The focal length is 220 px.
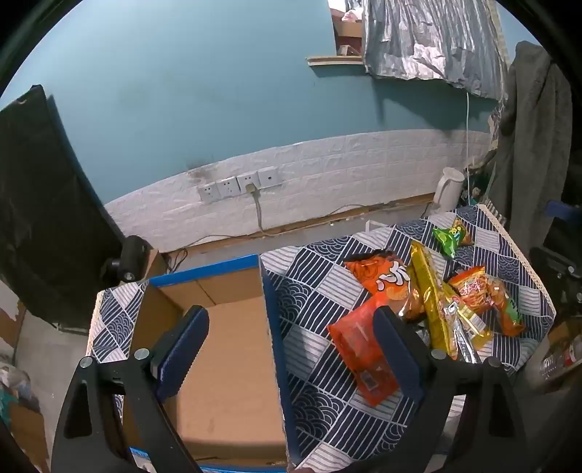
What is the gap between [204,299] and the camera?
399 millimetres

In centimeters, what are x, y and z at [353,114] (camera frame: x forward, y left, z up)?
(70.7, -23.5, 48.8)

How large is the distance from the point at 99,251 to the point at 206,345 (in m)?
0.795

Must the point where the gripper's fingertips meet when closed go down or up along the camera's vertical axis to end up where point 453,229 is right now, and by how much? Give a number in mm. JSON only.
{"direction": "up", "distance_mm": 68}

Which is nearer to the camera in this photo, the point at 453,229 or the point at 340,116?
the point at 453,229

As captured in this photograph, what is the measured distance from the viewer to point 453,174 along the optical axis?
795 mm

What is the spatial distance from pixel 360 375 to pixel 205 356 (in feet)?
0.860

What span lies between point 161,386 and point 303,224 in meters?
1.004

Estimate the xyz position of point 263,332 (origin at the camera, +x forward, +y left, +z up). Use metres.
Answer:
(0.366, 0.046, -0.150)

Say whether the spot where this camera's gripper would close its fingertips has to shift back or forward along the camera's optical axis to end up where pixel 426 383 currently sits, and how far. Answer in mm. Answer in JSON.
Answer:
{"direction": "back", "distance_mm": 73}

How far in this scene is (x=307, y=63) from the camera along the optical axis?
555 millimetres

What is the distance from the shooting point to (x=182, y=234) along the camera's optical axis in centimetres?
97.6

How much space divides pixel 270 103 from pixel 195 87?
0.265 meters

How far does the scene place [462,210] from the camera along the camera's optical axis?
0.464 metres

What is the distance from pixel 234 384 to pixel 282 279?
21.5 cm

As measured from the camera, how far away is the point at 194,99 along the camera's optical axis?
0.581 m

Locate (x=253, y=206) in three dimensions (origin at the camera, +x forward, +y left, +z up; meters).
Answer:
(0.940, 0.156, 0.165)

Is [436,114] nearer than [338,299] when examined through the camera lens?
No

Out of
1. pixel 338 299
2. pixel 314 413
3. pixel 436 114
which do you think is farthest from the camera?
pixel 436 114

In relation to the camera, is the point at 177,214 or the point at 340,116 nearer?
the point at 340,116

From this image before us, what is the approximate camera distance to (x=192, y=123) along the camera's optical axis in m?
0.644

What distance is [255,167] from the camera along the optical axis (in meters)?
0.817

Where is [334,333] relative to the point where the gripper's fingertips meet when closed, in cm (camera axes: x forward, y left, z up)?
(18.9, -6.9, -10.0)

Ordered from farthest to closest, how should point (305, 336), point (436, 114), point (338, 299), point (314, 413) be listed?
1. point (436, 114)
2. point (338, 299)
3. point (305, 336)
4. point (314, 413)

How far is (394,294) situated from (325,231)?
0.718 meters

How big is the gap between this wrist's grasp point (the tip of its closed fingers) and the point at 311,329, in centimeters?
23.5

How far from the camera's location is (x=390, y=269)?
0.325 meters
